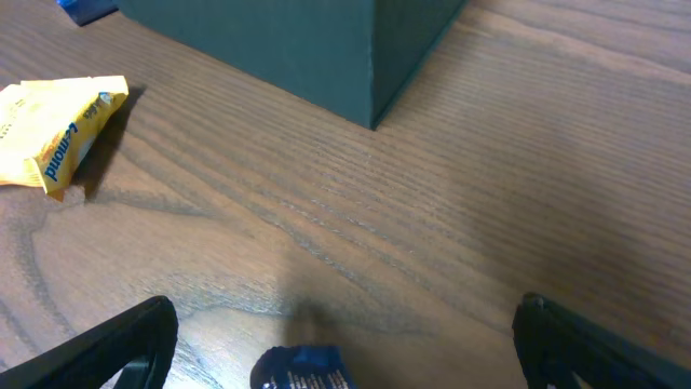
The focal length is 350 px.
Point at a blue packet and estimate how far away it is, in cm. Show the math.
Position in the image: (303, 366)
Opposite edges: (254, 367), (344, 367)
Size in pixels = 344 − 254 = 90 px
Physical size ≈ 3.1 cm
Distance from the camera = focal length × physical size / size in pixels = 350 × 3.1 / 90 = 12.1 cm
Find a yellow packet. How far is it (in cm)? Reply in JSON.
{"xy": [56, 112], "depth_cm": 17.5}
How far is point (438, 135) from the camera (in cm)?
18.4
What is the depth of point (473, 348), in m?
0.136
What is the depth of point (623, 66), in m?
0.199
